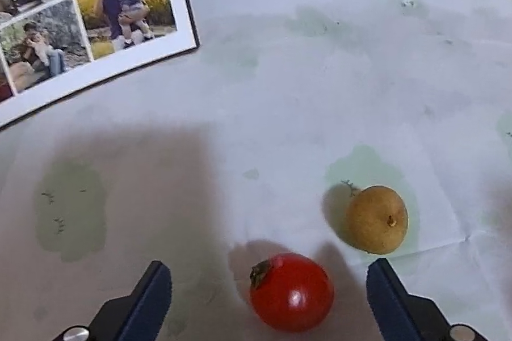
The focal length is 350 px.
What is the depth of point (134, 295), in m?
0.09
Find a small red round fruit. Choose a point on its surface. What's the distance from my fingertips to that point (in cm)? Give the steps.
Where the fingertips would meet: pixel (268, 265), depth ~ 13.1 cm
Small red round fruit: pixel (293, 292), depth ~ 11.0 cm
Forward = object depth - fingertip depth = 11.0 - 13.1 = -2.1 cm
Right of the fingertips ~ 0.8 cm
Down from the fingertips ~ 0.4 cm
Total distance = sqrt(forward**2 + right**2 + down**2) = sqrt((-2.1)**2 + 0.8**2 + 0.4**2) = 2.3 cm
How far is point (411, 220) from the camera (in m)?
0.15
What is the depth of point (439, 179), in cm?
16.7
